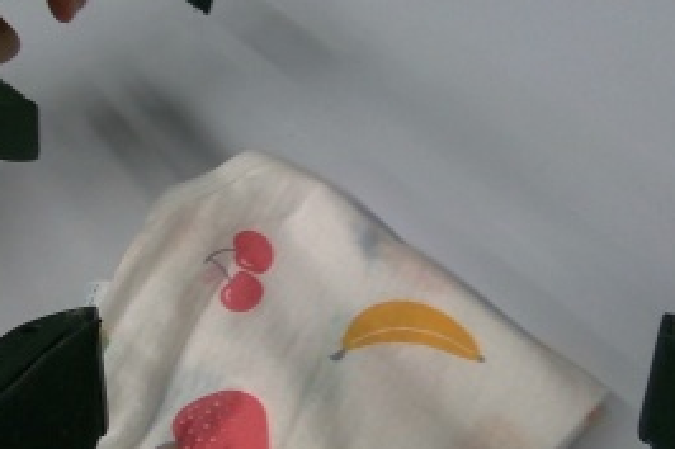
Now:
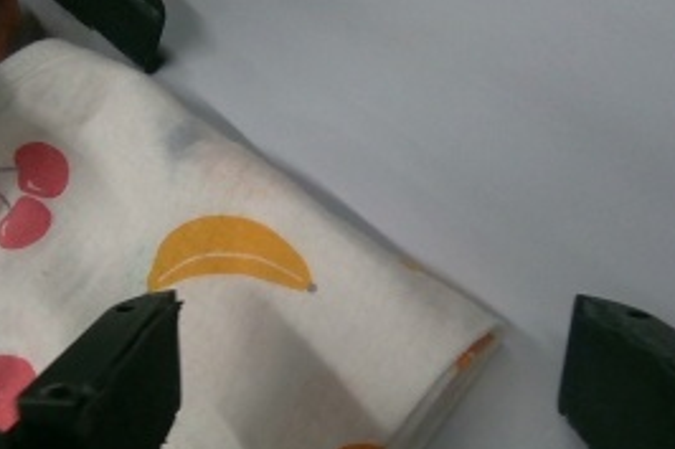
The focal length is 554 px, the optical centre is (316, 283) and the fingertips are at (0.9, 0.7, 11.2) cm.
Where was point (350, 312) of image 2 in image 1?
[511, 377]
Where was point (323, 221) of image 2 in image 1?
[487, 313]
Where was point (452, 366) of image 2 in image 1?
[586, 419]
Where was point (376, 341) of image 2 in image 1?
[531, 398]
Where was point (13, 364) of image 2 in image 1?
[240, 397]
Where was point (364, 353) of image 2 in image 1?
[523, 406]
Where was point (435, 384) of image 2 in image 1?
[574, 430]
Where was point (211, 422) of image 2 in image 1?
[403, 446]
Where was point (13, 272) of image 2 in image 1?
[243, 329]
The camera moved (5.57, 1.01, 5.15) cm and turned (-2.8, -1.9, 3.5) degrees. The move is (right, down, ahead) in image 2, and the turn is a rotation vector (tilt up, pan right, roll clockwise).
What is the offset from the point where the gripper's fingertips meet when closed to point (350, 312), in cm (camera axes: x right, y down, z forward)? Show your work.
In image 1: (511, 377)
Lens distortion: small
With the camera's turn undone = (511, 377) rotated by (2.8, 1.9, -3.5) degrees = (535, 338)
Disparity in x = 535 - 350 = 185 px
Pixels from centre = 535 - 316 = 219 px
Depth = (focal length * move right - pixels from centre * move ahead) / disparity = (554 * 5.57 - 219 * 5.15) / 185 = (3085.78 - 1127.85) / 185 = 1957.93 / 185 = 10.6 cm
Right of the camera = (x - centre x) * depth / focal length = (350 - 316) * 10.6 / 554 = 0.7 cm
Down from the camera = (y - centre y) * depth / focal length = (312 - 283) * 10.6 / 554 = 0.6 cm
From the fingertips = (right, down, depth) - fingertips = (0.7, 0.6, 10.6) - (0.9, 0.7, 11.2) = (-0.2, -0.1, -0.6) cm
Between the fingers? yes
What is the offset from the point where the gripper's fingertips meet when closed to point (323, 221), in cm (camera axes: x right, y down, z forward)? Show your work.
In image 1: (487, 313)
Lens distortion: small
With the camera's turn undone = (487, 313) rotated by (2.8, 1.9, -3.5) degrees = (508, 275)
Disparity in x = 508 - 323 = 185 px
Pixels from centre = 508 - 316 = 192 px
Depth = (focal length * move right - pixels from centre * move ahead) / disparity = (554 * 5.57 - 192 * 5.15) / 185 = (3085.78 - 988.8) / 185 = 2096.98 / 185 = 11.3 cm
Right of the camera = (x - centre x) * depth / focal length = (323 - 316) * 11.3 / 554 = 0.1 cm
Down from the camera = (y - centre y) * depth / focal length = (221 - 283) * 11.3 / 554 = -1.3 cm
From the fingertips = (right, down, depth) - fingertips = (0.1, -1.3, 11.3) - (0.9, 0.7, 11.2) = (-0.8, -2.0, 0.1) cm
Between the fingers? maybe
